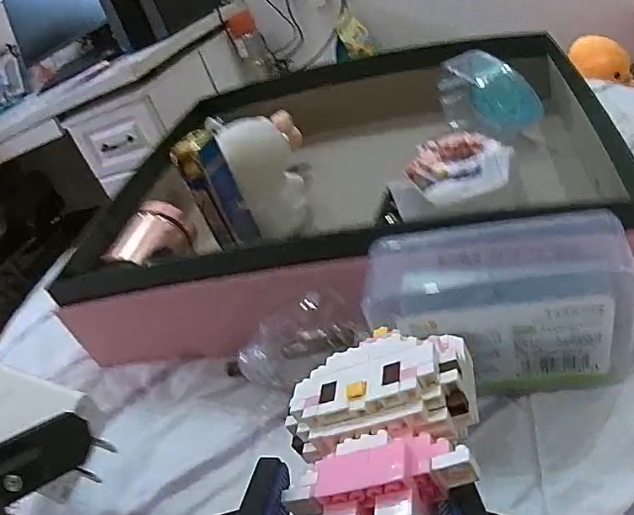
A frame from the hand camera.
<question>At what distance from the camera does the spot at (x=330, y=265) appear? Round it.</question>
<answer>The camera is 20 cm from the spot at (x=330, y=265).</answer>
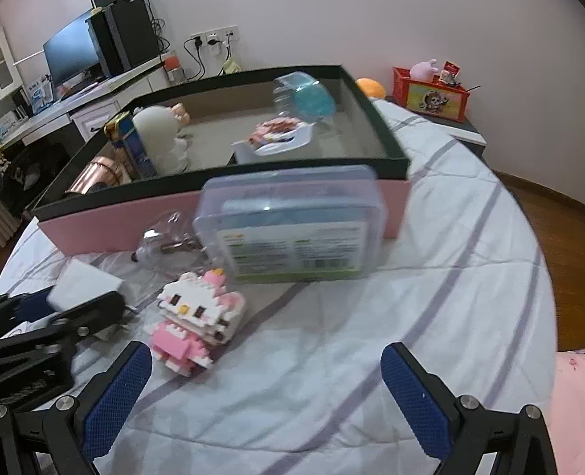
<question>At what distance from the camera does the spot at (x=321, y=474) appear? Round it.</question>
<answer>The camera is 9 cm from the spot at (x=321, y=474).</answer>
